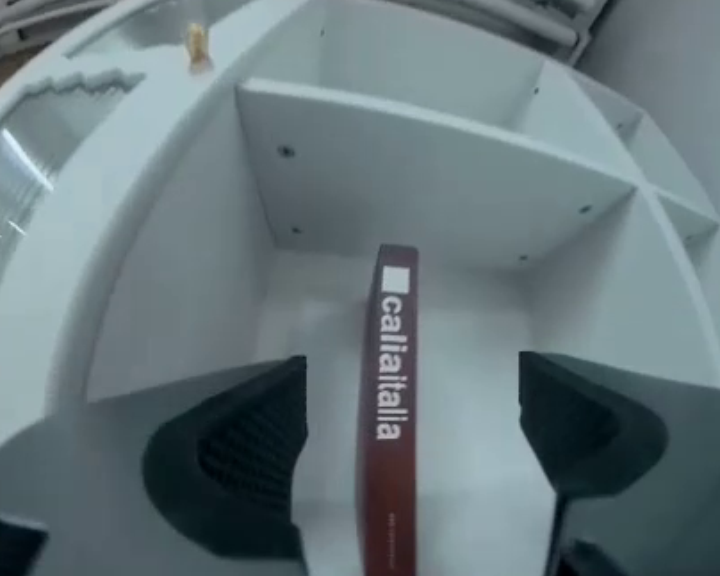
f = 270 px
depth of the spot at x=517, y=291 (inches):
15
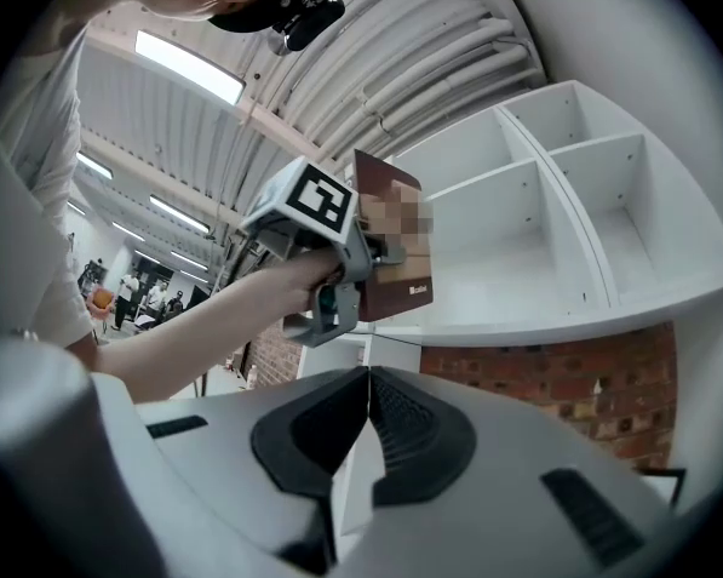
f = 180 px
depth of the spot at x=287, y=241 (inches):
8
